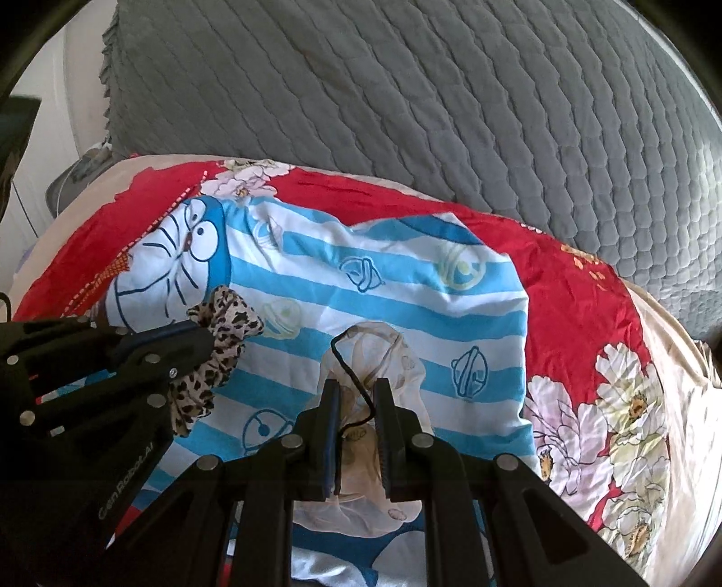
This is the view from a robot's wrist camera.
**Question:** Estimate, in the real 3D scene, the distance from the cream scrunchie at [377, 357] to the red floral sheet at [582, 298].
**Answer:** ~27.0 centimetres

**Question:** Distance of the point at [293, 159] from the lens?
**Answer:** ~38.6 centimetres

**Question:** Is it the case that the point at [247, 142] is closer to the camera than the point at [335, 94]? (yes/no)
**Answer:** no

